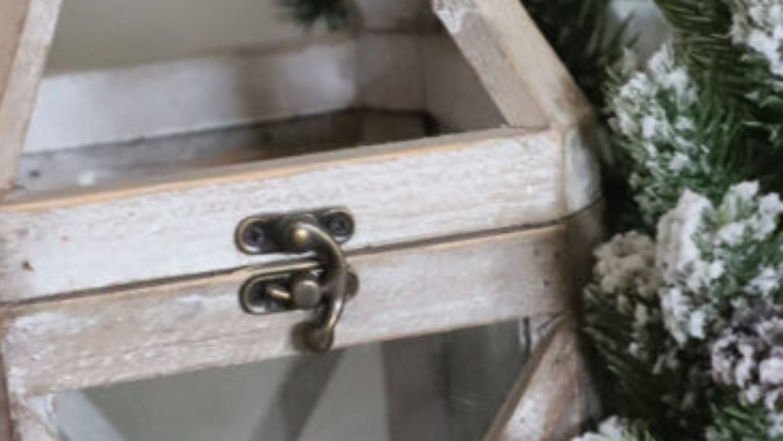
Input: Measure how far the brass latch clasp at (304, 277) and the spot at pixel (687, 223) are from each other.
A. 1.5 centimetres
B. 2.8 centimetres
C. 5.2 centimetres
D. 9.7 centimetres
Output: D
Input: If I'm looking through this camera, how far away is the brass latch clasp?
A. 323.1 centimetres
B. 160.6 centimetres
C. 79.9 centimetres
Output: C
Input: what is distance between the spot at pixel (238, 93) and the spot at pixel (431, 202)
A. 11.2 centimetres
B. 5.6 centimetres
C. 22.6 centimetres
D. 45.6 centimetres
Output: A
